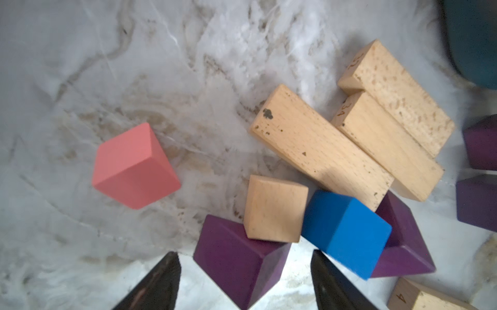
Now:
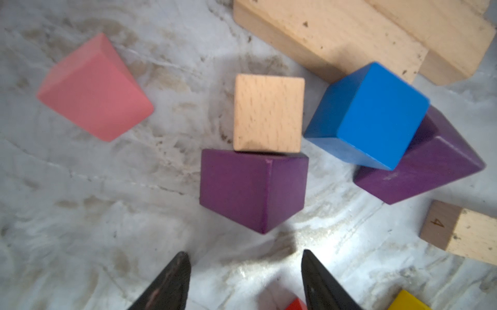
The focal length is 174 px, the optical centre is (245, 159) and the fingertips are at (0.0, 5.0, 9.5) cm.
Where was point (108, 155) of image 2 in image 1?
[134, 220]
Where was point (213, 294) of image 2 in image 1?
out of view
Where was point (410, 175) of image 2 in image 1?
[382, 264]
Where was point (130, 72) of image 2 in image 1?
[165, 156]
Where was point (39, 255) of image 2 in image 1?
[55, 303]
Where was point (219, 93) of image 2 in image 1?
[237, 178]
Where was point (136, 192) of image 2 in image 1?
[155, 253]
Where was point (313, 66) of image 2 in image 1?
[308, 177]
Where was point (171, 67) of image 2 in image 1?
[200, 154]
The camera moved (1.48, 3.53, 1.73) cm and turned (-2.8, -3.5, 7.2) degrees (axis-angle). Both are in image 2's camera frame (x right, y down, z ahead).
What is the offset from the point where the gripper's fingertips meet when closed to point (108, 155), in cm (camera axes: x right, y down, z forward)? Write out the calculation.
Same point in image 1: (134, 220)
Lens distortion: small, but non-square pixels can throw off triangulation
Depth by eye ≈ 8.2 cm
Right of the camera = (x - centre x) * depth / focal length = (108 - 245) * 8.2 / 174 = -6.5 cm
Down from the camera = (y - centre y) * depth / focal length = (155 - 159) * 8.2 / 174 = -0.2 cm
From the fingertips = (right, down, depth) - fingertips = (-6.5, -0.2, 8.2) - (0.0, 5.0, 9.5) = (-6.5, -5.2, -1.3) cm
Between the fingers? no
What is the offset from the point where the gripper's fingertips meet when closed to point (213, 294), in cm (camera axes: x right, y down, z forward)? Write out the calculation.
Same point in image 1: out of view, so can't triangulate
Depth by eye ≈ 9.4 cm
Right of the camera ≈ -1.7 cm
Down from the camera ≈ 6.8 cm
From the fingertips = (right, down, depth) - fingertips = (-1.7, 6.8, 9.4) - (0.0, 5.0, 9.5) = (-1.7, 1.8, -0.1) cm
Between the fingers? maybe
